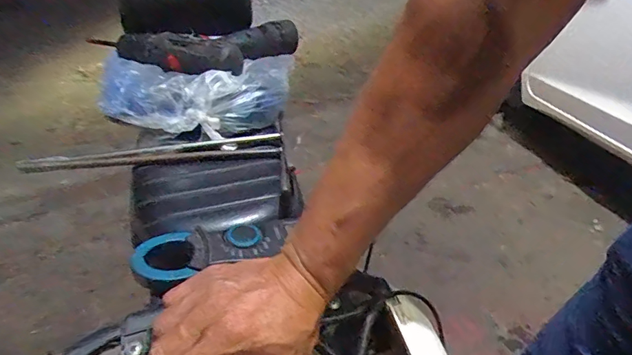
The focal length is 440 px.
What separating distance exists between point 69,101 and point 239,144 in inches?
75.82

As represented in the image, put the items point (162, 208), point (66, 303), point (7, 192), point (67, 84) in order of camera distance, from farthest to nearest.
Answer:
point (67, 84)
point (7, 192)
point (66, 303)
point (162, 208)

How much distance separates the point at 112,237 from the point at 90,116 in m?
0.658

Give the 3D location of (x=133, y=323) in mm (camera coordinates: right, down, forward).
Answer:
(-134, 108, 324)

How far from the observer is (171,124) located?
0.479m

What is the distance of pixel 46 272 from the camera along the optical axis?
1.312 meters

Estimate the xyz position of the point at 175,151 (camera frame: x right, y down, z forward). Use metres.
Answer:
(-0.153, -0.028, 0.480)

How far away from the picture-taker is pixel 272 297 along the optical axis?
28.8cm

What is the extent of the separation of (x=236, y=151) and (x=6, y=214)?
1157 millimetres

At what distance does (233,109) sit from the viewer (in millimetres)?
503

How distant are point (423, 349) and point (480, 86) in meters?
0.189

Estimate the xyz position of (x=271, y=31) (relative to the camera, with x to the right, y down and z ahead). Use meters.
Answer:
(-0.060, -0.197, 0.593)

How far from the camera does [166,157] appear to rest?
1.557 ft

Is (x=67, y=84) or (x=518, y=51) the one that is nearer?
(x=518, y=51)

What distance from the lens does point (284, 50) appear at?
61.1 cm

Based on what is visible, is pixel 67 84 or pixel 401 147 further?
pixel 67 84

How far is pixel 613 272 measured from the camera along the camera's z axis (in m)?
0.490

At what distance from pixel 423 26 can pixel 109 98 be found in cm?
37.0

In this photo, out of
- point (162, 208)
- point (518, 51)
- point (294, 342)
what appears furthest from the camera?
point (162, 208)

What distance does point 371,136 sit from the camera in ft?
0.905

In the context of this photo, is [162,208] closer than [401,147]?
No

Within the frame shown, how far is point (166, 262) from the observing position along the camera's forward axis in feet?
1.152

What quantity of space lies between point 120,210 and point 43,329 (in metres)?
0.436
